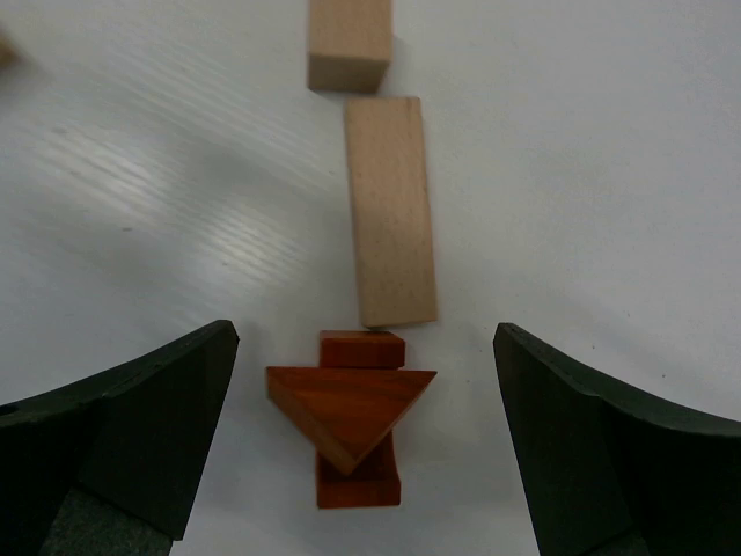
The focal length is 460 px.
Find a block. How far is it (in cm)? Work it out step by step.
Pixel: (391, 228)
Endpoints: (381, 99), (399, 325)
Size in the image = sqrt((399 - 381)^2 + (325 - 99)^2) = 227 px
True size: about 8.8 cm
Distance from the camera = focal length * true size / size in the image = 460 * 8.8 / 227 = 17.8 cm
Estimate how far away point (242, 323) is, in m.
0.179
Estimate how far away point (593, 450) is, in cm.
8.0
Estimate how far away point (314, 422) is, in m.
0.144
